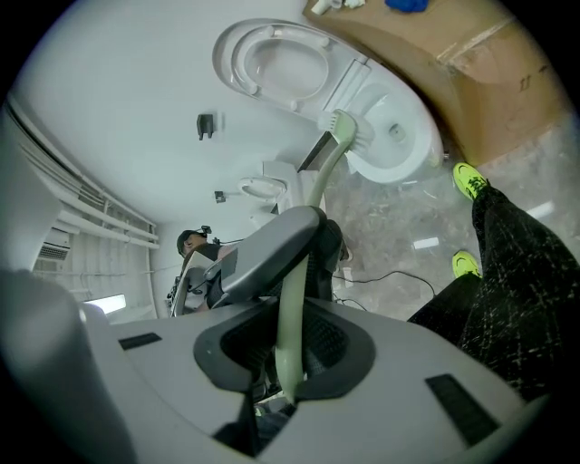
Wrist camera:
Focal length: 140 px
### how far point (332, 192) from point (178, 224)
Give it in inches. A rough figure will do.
128in.

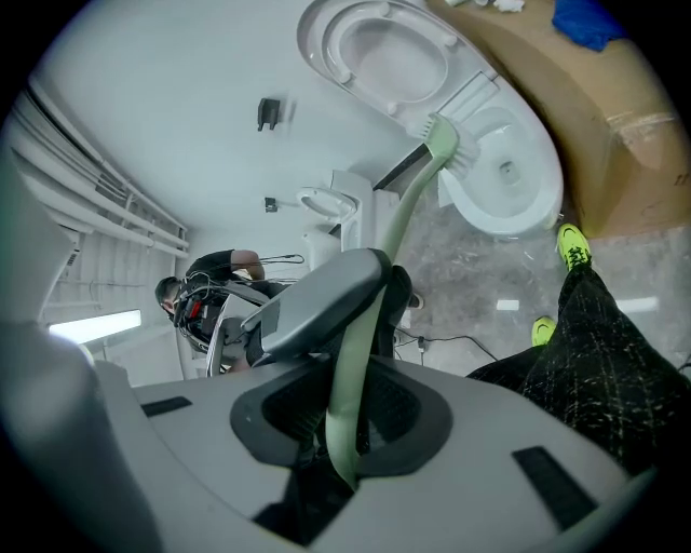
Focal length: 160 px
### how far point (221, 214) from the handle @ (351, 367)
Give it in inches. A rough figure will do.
112in.

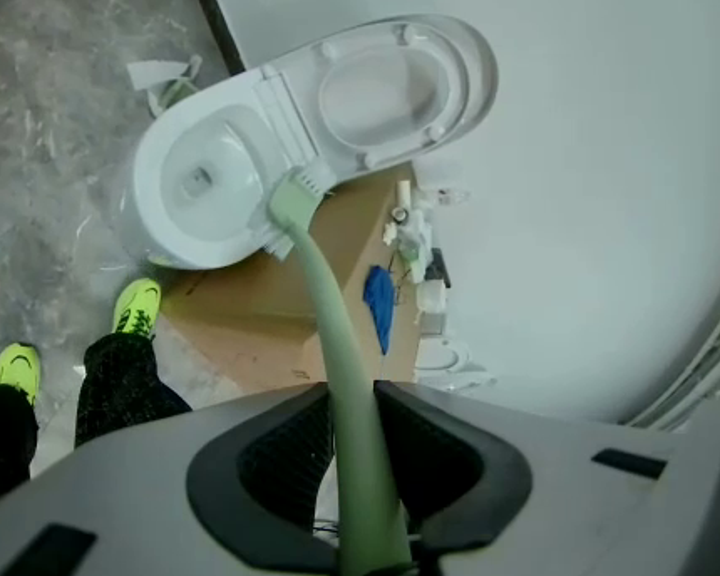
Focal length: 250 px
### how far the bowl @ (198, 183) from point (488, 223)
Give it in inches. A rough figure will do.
44in.

